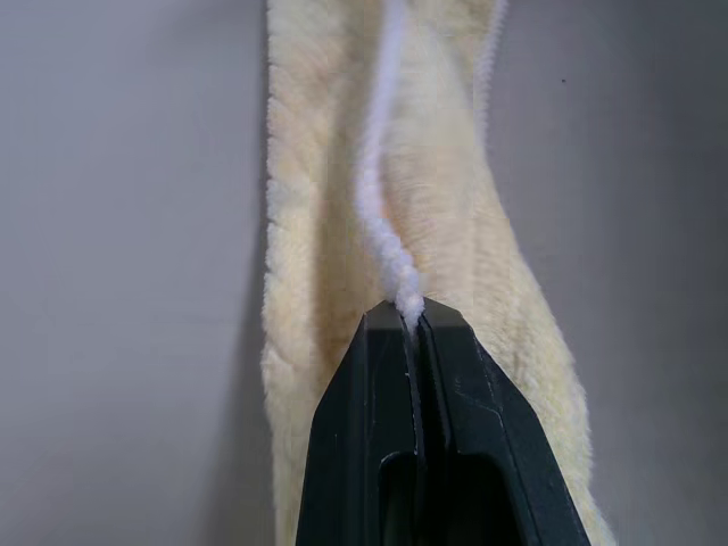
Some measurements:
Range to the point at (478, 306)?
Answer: 11.1 centimeters
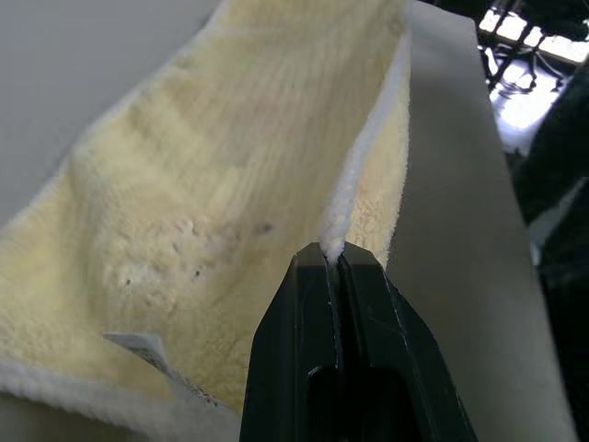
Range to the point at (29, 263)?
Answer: 15.3 centimeters
